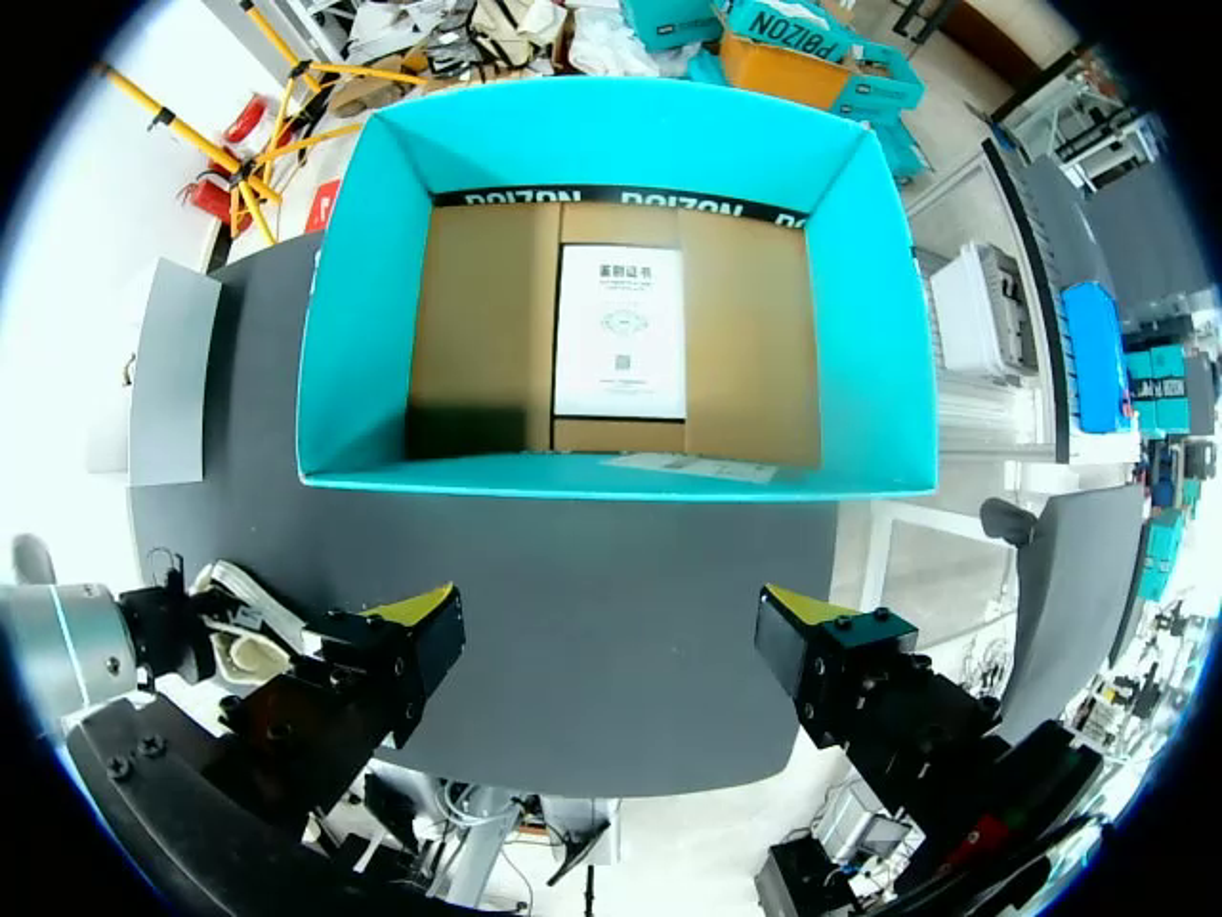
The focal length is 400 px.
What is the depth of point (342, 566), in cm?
34.7
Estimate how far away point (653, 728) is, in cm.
35.4
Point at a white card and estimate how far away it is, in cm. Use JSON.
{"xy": [615, 335], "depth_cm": 34.7}
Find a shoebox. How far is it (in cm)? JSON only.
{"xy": [365, 308], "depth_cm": 25.1}
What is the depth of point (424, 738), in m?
0.350
